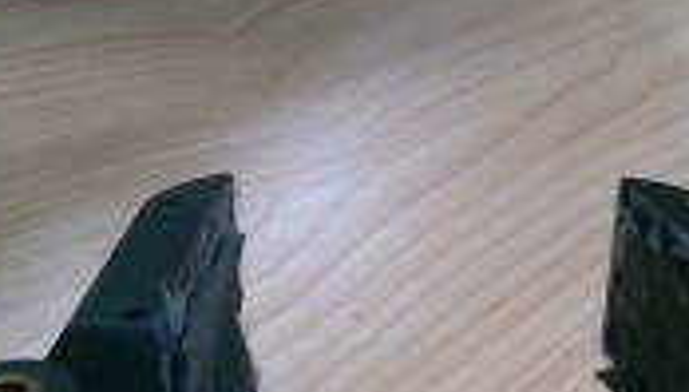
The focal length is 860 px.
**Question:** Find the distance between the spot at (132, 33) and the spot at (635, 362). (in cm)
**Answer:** ~15.4cm

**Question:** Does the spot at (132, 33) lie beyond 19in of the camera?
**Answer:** No.

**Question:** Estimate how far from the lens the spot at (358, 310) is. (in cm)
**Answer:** That's 20.9cm.

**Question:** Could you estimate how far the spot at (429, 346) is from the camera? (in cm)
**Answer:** Roughly 21.4cm from the viewpoint.

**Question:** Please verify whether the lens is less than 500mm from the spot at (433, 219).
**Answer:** Yes.

